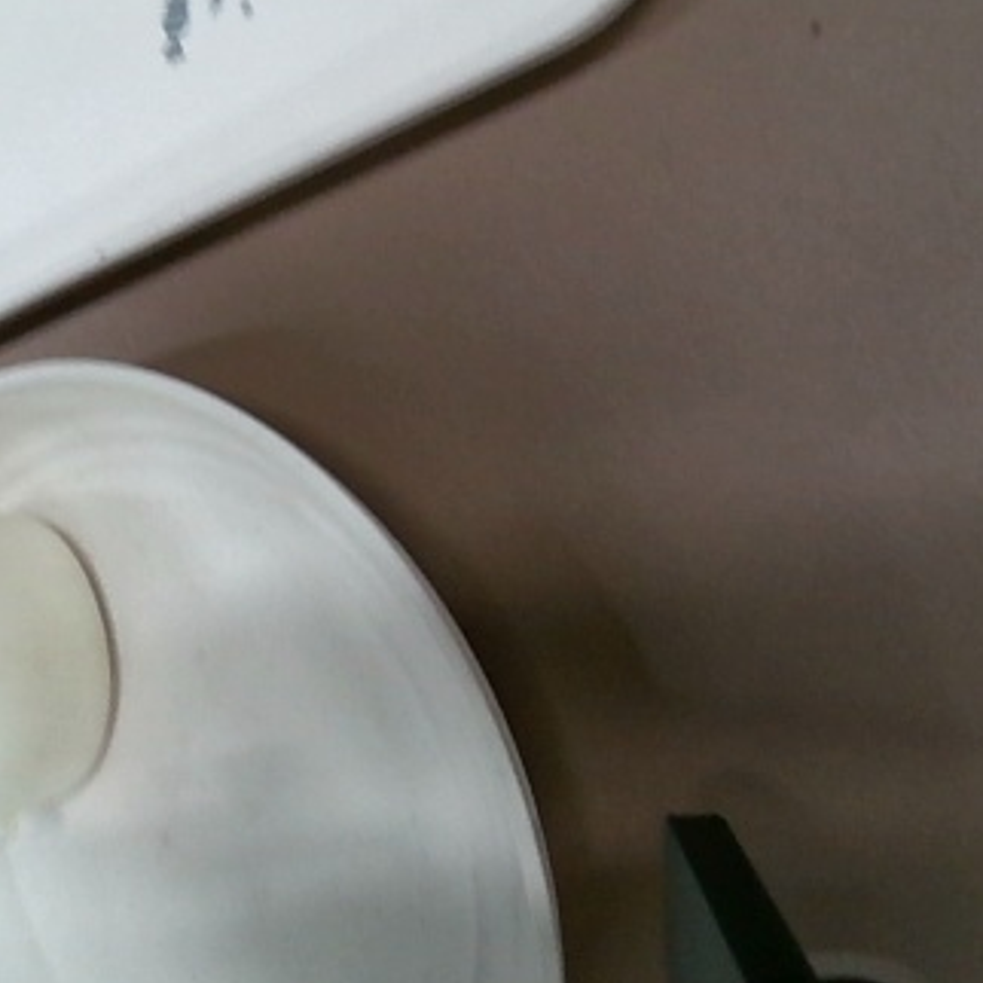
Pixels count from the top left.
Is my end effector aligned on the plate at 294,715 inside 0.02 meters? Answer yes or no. Yes.
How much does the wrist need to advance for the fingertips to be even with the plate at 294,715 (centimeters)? 5.5
